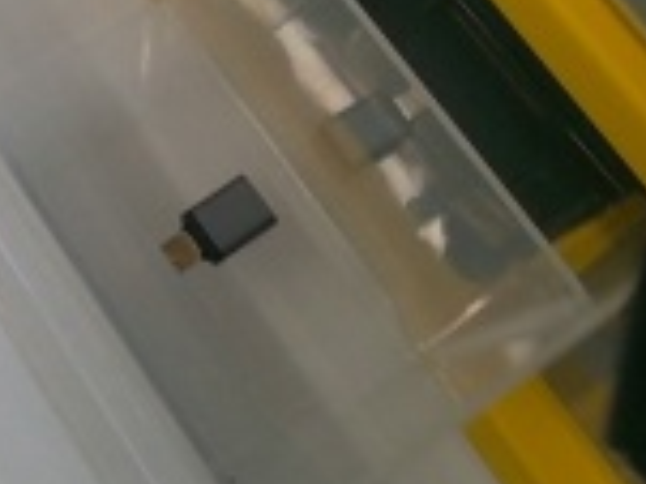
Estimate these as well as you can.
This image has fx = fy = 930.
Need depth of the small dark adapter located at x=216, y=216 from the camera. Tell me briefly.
Estimated at 220 mm.

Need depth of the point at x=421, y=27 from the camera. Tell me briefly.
Estimated at 256 mm.

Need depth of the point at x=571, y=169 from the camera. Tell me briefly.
Estimated at 253 mm.

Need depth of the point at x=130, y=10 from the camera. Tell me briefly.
Estimated at 261 mm.

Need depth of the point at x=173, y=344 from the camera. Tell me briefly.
Estimated at 241 mm.

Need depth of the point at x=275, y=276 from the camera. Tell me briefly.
Estimated at 252 mm.

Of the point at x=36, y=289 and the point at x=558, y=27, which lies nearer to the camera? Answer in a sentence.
The point at x=36, y=289 is nearer.

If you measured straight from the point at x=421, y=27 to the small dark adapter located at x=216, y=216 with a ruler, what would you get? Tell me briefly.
Somewhere around 79 mm.

